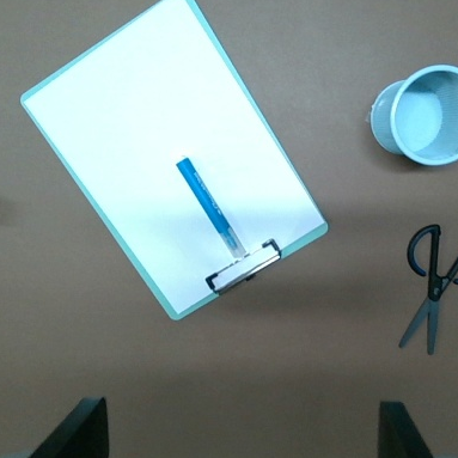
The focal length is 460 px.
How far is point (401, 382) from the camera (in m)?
0.589
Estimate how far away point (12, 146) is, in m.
0.521
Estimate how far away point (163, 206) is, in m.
0.537
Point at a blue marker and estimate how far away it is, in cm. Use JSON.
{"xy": [185, 168], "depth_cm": 51.5}
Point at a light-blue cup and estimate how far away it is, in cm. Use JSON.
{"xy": [427, 117], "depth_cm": 51.6}
